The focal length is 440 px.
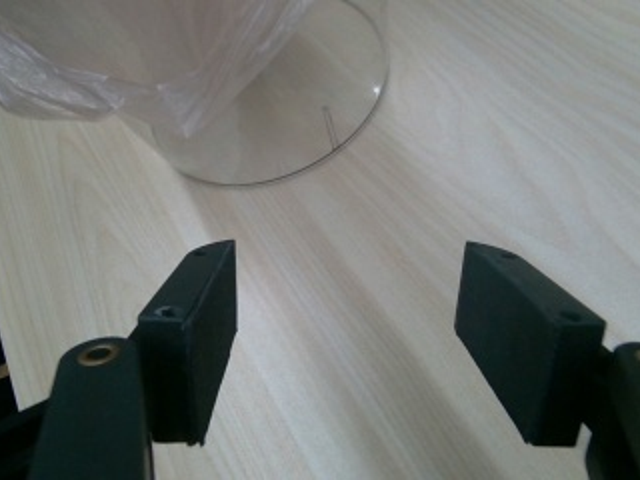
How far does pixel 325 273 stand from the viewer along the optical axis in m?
0.19

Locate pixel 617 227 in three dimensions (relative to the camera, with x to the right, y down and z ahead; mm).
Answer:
(117, -5, 174)

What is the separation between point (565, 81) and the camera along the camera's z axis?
0.20m

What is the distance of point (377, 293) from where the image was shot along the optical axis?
0.18 m

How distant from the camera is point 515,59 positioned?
21.6cm

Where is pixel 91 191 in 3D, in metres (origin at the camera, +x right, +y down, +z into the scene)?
(-0.129, -0.027, 0.239)

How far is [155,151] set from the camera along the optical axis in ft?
0.79

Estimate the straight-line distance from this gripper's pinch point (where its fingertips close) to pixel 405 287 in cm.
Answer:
7.7

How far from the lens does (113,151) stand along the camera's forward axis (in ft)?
0.81

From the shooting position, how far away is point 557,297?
78mm

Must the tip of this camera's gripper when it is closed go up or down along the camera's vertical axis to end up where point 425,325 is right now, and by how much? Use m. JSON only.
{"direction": "down", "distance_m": 0.027}

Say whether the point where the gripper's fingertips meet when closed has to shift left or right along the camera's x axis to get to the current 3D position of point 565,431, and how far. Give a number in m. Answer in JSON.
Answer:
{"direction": "right", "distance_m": 0.036}

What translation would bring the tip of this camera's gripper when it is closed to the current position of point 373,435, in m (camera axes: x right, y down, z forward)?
(0.015, 0.066, 0.049)

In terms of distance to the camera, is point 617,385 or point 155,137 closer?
point 617,385

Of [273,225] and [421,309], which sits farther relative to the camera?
[273,225]

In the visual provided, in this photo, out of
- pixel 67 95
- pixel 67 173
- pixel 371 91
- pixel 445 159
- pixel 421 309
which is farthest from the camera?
pixel 67 173

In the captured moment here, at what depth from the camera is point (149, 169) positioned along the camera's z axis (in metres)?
0.24

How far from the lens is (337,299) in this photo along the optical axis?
0.609ft

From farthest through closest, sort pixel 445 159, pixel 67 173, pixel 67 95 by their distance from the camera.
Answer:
pixel 67 173 > pixel 445 159 > pixel 67 95

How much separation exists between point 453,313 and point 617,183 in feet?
0.29

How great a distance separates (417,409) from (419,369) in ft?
0.05

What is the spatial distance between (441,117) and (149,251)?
158mm

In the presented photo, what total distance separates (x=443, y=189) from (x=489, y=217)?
23mm

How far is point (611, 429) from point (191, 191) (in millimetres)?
201

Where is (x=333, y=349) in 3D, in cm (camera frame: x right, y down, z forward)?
(0.5, 4.4, 17.7)

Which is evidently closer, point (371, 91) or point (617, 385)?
point (617, 385)
